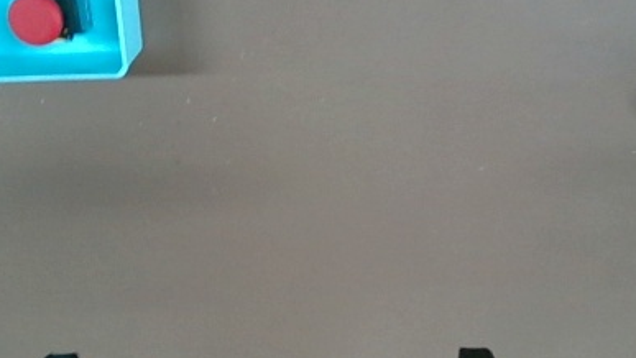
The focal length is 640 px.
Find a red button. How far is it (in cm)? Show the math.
Position in the image: (36, 18)
Opposite edges: (9, 19), (63, 19)
Apparent span = 63 - 9 = 54 px
Physical span: about 3.8 cm
Distance = focal length * physical span / apparent span = 640 * 3.8 / 54 = 45.0 cm
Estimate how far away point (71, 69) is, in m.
0.485
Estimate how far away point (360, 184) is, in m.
0.563
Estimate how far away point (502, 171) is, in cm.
55.8
